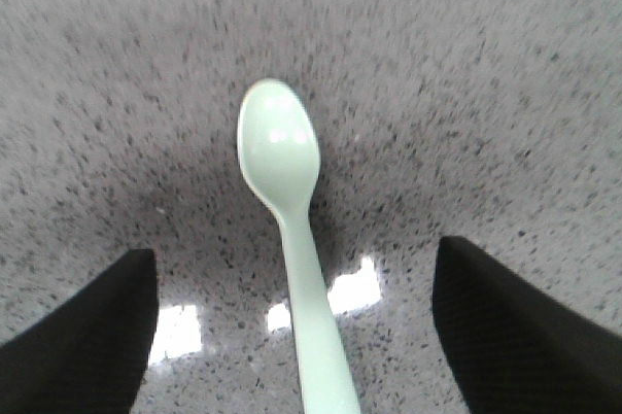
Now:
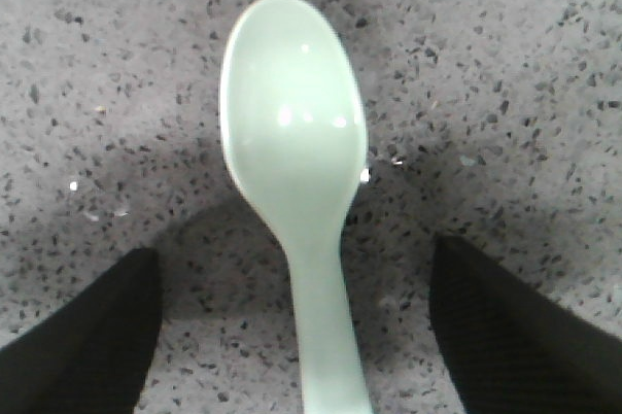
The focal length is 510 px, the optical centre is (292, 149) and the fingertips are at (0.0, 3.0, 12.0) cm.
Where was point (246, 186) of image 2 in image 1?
[252, 180]
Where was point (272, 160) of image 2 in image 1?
[267, 164]
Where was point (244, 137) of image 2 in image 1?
[251, 150]
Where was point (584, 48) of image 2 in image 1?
[433, 105]
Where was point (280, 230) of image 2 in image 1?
[273, 204]
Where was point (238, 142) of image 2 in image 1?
[247, 153]
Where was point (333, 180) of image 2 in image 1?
[303, 173]
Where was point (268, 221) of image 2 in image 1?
[265, 201]
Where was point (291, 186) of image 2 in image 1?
[279, 179]
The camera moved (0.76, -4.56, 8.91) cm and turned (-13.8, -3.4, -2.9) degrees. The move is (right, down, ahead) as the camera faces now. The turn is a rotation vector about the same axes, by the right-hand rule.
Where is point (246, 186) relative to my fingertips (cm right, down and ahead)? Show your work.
In image 1: (252, 180)
Lens distortion: small
Without the rotation = (252, 180) rotated by (13.8, 3.4, 2.9) degrees = (284, 55)
Disparity in y = 55 − 186 = -131 px
Pixels from centre = 55 − 149 = -94 px
Depth = (focal length × move down − pixels from centre × move ahead) / disparity = (510 × (-4.56) − (-94) × 8.91) / (-131) = (-2325.6 − (-837.54)) / (-131) = -1488.06 / (-131) = 11.4 cm
Right of the camera = (x − centre x) × depth / focal length = (246 − 292) × 11.4 / 510 = -1.0 cm
Down from the camera = (y − centre y) × depth / focal length = (186 − 149) × 11.4 / 510 = 0.8 cm
From the fingertips = (right, down, depth) − fingertips = (-1.0, 0.8, 11.4) − (0.0, 3.0, 12.0) = (-1.0, -2.2, -0.6) cm
Between the fingers? no
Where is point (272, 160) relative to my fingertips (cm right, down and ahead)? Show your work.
In image 1: (267, 164)
Lens distortion: small
Without the rotation = (267, 164) rotated by (13.8, 3.4, 2.9) degrees = (300, 39)
Disparity in y = 39 − 160 = -121 px
Pixels from centre = 39 − 149 = -110 px
Depth = (focal length × move down − pixels from centre × move ahead) / disparity = (510 × (-4.56) − (-110) × 8.91) / (-121) = (-2325.6 − (-980.1)) / (-121) = -1345.5 / (-121) = 11.1 cm
Right of the camera = (x − centre x) × depth / focal length = (272 − 292) × 11.1 / 510 = -0.4 cm
Down from the camera = (y − centre y) × depth / focal length = (160 − 149) × 11.1 / 510 = 0.2 cm
From the fingertips = (right, down, depth) − fingertips = (-0.4, 0.2, 11.1) − (0.0, 3.0, 12.0) = (-0.4, -2.8, -0.9) cm
Between the fingers? no
